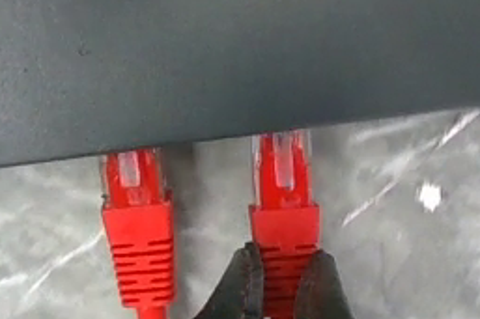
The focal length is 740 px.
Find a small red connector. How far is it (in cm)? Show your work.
Location: (137, 211)
Endpoints: (111, 253), (174, 248)
Apparent size = √((174 - 111)² + (253 - 248)²) = 63 px
Actual size ≈ 1.2 cm
Depth = focal length · actual size / apparent size = 740 · 1.2 / 63 = 14.1 cm
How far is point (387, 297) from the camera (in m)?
0.17
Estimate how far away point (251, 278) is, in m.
0.12
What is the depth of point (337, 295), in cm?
11.5
